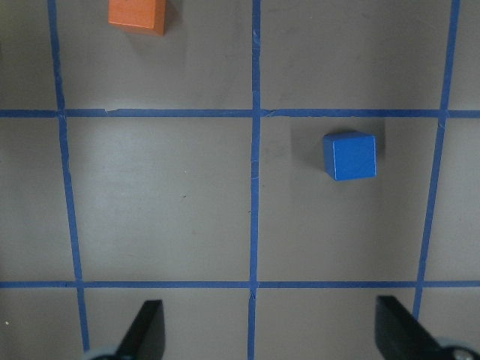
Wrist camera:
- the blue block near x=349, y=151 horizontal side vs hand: right
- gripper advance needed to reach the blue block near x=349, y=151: 25.4cm
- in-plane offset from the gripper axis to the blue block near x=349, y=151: right by 11.2cm and up by 6.3cm
